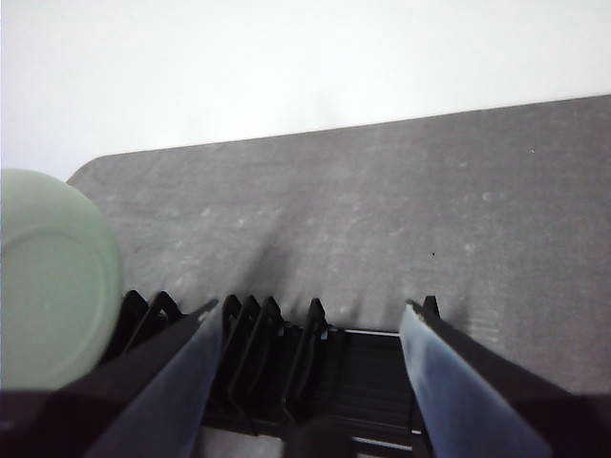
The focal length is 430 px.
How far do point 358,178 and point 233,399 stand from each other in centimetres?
37.6

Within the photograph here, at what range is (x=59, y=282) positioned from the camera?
0.354m

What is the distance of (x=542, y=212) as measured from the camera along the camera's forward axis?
495mm

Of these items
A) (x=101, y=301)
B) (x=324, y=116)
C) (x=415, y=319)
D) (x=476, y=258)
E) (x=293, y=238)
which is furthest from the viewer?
(x=324, y=116)

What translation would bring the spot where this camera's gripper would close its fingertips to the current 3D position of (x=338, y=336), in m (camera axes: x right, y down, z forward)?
(0.027, 0.088, 0.316)

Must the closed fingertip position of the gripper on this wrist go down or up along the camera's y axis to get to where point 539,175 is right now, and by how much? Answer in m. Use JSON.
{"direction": "up", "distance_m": 0.091}

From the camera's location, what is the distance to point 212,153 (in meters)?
0.841

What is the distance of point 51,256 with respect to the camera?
0.348m

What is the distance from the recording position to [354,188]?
63.0 centimetres

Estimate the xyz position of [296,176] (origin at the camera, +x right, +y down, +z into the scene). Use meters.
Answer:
(-0.027, -0.082, 0.696)

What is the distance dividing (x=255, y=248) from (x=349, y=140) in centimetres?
25.3

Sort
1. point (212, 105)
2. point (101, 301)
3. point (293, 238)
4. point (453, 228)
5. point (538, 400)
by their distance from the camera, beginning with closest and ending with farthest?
point (538, 400)
point (101, 301)
point (453, 228)
point (293, 238)
point (212, 105)

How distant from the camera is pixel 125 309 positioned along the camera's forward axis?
465 millimetres

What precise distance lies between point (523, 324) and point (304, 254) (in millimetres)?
271

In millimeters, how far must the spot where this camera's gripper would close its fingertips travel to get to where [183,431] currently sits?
50

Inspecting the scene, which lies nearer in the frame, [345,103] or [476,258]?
[476,258]

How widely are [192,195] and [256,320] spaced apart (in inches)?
15.06

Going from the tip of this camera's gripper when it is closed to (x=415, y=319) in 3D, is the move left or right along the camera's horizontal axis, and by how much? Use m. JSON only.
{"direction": "right", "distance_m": 0.028}

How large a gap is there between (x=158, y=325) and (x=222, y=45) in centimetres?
46.9

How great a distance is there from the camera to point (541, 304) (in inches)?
16.56

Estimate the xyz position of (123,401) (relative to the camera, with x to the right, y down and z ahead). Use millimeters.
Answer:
(-33, 30, 75)

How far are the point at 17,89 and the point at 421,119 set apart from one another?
0.834 meters

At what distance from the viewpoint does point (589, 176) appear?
510 mm

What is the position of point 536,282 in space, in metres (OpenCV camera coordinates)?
(0.226, 0.056, 0.438)

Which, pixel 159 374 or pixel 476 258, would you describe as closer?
pixel 159 374

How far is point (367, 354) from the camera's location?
0.435 metres

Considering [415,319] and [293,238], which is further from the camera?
[293,238]
